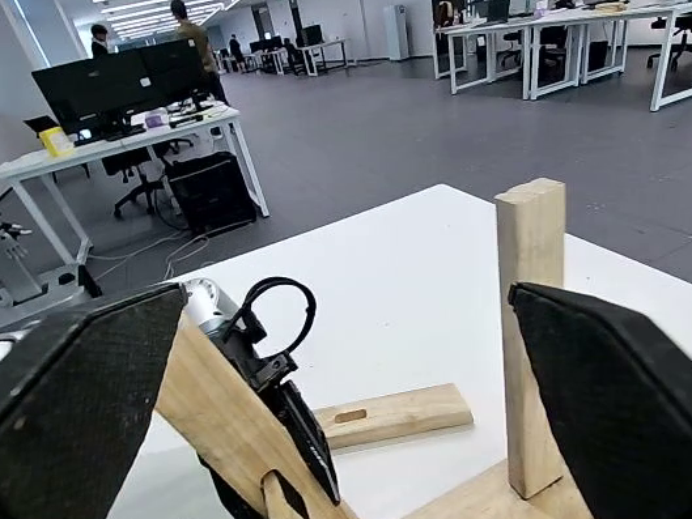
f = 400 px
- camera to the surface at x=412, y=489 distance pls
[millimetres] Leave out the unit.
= 317
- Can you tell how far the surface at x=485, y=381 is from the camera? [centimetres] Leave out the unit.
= 39.2
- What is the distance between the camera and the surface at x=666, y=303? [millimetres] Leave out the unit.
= 428
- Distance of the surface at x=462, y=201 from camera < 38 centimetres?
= no
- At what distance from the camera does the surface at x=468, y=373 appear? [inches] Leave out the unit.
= 15.9
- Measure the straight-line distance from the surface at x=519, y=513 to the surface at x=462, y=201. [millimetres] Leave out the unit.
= 552
